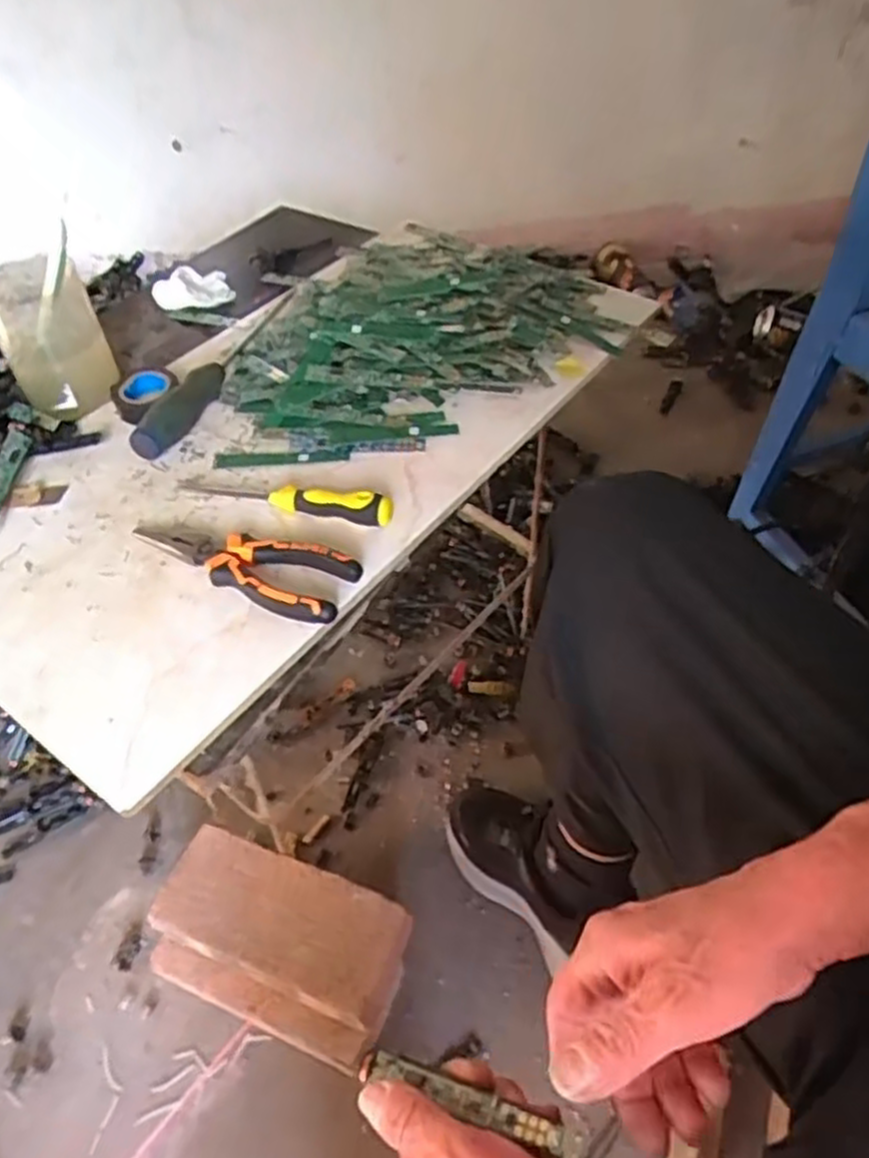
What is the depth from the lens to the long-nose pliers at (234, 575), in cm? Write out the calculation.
Edge pixels: (137, 537), (332, 602)
Actual size parallel to the image plane ~ 13.4 cm
Apparent size = sqrt((332 - 137)**2 + (602 - 537)**2) = 206 px
Focal length ~ 790 px
Depth = focal length * actual size / apparent size = 790 * 13.4 / 206 = 51.4 cm
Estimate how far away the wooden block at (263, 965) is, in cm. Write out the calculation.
Edge pixels: (163, 885), (392, 1004)
Actual size parallel to the image plane ~ 24.6 cm
Apparent size = sqrt((392 - 163)**2 + (1004 - 885)**2) = 258 px
Depth = focal length * actual size / apparent size = 790 * 24.6 / 258 = 75.3 cm
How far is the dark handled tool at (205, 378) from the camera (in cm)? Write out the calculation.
Edge pixels: (130, 446), (293, 291)
Actual size parallel to the image plane ~ 18.6 cm
Apparent size = sqrt((293 - 130)**2 + (446 - 291)**2) = 225 px
Depth = focal length * actual size / apparent size = 790 * 18.6 / 225 = 65.3 cm
